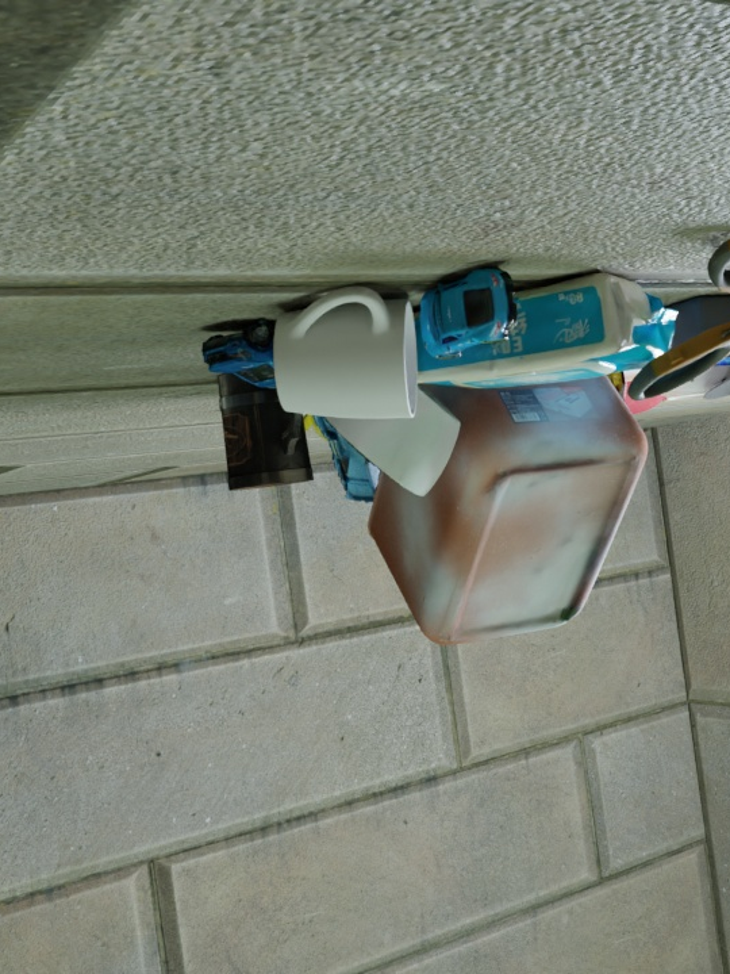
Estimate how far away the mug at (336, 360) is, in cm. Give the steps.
Edges: (273, 352), (416, 352)
True span ~ 9.6 cm
Span in pixels = 416 - 273 = 143 px
Focal length ~ 1240 px
Distance = focal length * true span / span in pixels = 1240 * 9.6 / 143 = 83.2 cm
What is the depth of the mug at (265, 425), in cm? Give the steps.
Edges: (231, 374), (231, 489)
True span ~ 10.8 cm
Span in pixels = 489 - 374 = 115 px
Distance = focal length * true span / span in pixels = 1240 * 10.8 / 115 = 116.5 cm
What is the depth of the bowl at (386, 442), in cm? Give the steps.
Edges: (332, 417), (425, 494)
True span ~ 9.6 cm
Span in pixels = sqrt((425 - 332)**2 + (494 - 417)**2) = 121 px
Distance = focal length * true span / span in pixels = 1240 * 9.6 / 121 = 98.4 cm
